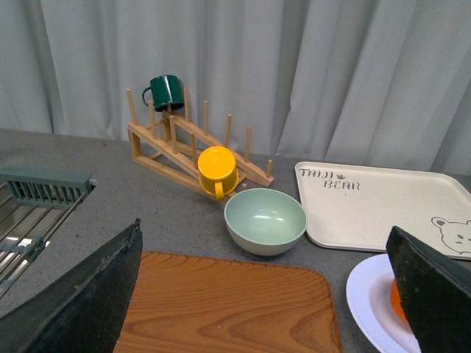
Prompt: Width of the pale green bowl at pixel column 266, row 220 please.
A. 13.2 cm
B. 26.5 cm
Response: A. 13.2 cm

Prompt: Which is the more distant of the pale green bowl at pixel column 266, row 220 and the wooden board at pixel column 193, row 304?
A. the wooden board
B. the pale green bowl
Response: B. the pale green bowl

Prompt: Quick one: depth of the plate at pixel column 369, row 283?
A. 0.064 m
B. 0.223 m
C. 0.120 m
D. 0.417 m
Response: D. 0.417 m

